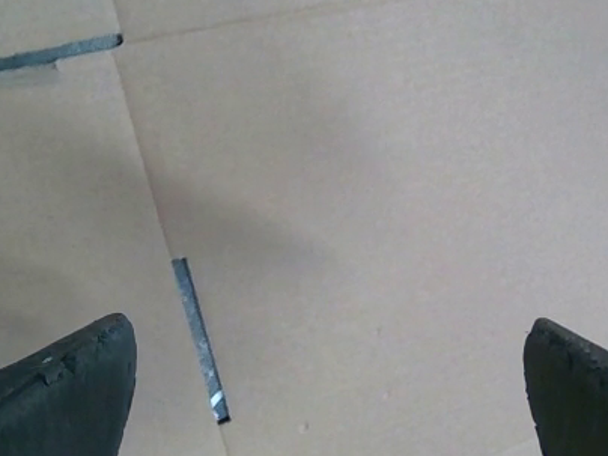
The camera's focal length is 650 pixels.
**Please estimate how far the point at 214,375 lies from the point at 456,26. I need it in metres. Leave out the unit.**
0.137

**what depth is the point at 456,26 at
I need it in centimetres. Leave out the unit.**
21.2

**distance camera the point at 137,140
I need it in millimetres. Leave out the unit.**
178

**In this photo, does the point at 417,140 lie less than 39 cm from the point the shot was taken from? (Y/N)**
Y

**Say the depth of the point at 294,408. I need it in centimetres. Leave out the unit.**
22.2

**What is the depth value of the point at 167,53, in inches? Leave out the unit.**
6.9

